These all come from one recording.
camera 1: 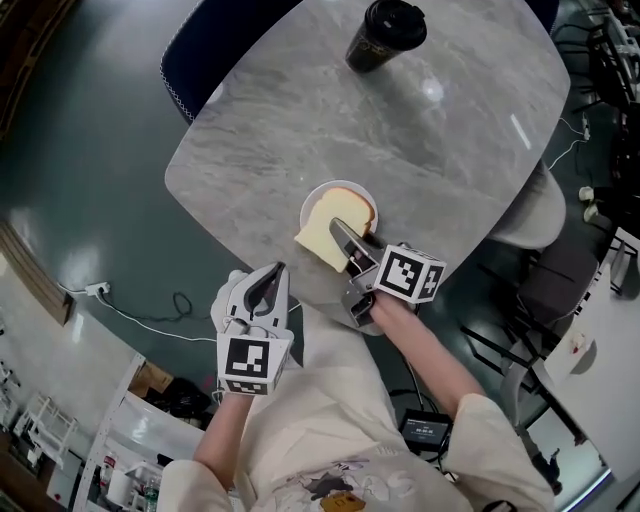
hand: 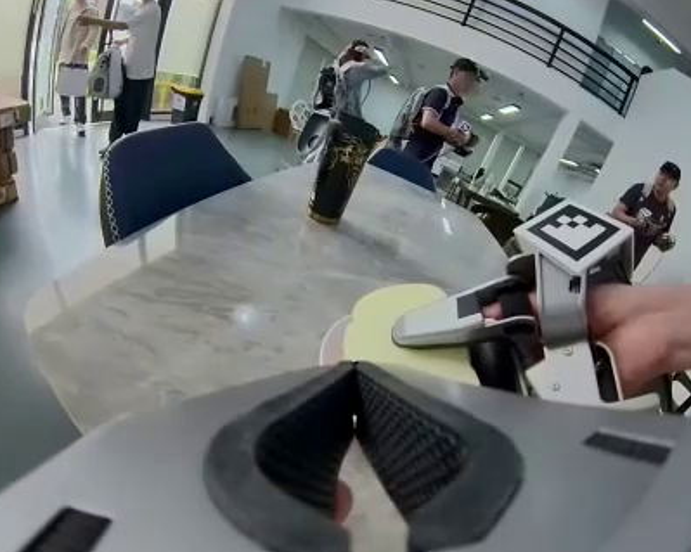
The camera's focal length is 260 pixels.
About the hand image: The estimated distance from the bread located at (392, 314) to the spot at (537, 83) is 4.92 m.
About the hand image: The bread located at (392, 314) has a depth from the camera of 0.24 m.
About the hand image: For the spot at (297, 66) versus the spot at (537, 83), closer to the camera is the spot at (537, 83).
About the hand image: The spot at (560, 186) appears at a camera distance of 4.03 m.
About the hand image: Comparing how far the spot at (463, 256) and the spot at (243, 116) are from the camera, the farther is the spot at (243, 116).
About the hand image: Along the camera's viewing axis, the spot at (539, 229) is 0.17 m out.
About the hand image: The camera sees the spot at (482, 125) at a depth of 4.80 m.
